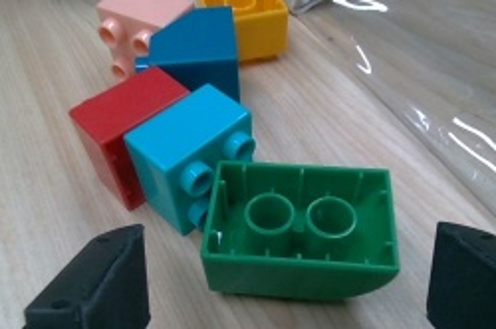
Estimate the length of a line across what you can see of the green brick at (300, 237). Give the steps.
Physical size ≈ 3.6 cm
Edge pixels: (297, 297), (305, 164)
Size in the image = √((305 − 297)² + (297 − 164)²) = 133 px
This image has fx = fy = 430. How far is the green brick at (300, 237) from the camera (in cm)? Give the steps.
Depth = focal length × physical size / size in the image = 430 × 3.6 / 133 = 11.6 cm
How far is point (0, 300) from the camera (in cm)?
12.6
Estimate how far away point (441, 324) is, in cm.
10.0
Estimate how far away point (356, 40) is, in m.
0.19
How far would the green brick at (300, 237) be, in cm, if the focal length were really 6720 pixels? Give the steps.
Depth = focal length × physical size / size in the image = 6720 × 3.6 / 133 = 181.9 cm
